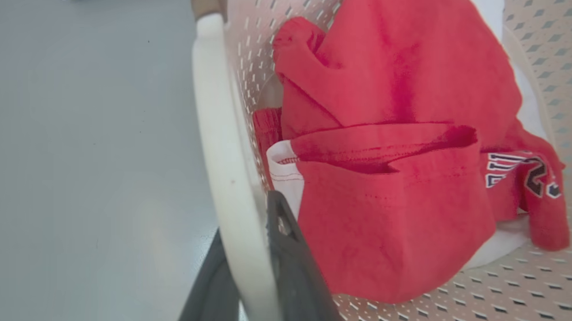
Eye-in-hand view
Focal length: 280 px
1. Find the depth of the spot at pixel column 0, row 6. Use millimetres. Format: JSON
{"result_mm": 213}
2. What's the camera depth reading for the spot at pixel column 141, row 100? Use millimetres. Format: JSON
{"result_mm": 223}
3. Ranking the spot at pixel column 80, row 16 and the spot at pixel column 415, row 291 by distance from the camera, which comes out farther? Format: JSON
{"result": "spot at pixel column 80, row 16"}
